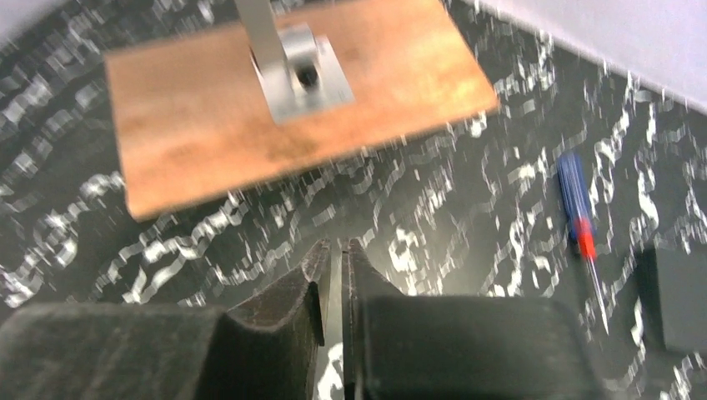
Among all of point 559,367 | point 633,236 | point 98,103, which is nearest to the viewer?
point 559,367

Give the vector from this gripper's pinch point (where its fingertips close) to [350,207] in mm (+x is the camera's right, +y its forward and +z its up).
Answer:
(4, 248, 14)

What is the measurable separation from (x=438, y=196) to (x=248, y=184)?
0.689 feet

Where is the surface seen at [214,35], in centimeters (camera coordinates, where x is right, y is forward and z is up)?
(-17.8, 45.9, 21.5)

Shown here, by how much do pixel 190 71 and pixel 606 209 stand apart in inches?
20.26

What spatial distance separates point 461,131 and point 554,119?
12.2cm

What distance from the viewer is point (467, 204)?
1.322 feet

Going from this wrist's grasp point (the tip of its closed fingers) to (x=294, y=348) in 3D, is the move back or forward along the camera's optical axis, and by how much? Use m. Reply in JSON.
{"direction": "back", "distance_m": 0.073}

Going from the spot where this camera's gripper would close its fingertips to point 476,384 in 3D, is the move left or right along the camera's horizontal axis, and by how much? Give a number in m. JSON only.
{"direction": "right", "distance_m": 0.018}

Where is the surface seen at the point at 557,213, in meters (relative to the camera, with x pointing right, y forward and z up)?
(0.228, 0.403, -0.011)

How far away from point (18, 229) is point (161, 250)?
153 millimetres

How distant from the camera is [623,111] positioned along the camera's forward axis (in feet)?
1.496

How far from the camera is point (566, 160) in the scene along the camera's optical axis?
1.363ft

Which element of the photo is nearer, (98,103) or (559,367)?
(559,367)

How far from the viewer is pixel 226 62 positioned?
444 millimetres

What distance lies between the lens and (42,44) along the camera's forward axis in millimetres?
459

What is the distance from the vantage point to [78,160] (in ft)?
1.328

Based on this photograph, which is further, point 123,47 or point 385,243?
point 123,47

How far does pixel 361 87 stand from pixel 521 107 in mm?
203

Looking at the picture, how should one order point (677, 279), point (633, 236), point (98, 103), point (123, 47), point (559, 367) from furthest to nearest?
point (123, 47) → point (98, 103) → point (633, 236) → point (677, 279) → point (559, 367)

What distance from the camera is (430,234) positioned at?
38.9cm

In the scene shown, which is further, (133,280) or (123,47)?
(123,47)

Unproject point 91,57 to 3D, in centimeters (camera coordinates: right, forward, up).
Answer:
(-33.4, 45.6, 18.7)

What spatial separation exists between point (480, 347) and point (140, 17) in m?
0.600

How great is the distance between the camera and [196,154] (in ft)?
1.307

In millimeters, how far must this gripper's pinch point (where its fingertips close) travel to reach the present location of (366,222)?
243

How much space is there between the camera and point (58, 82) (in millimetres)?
441
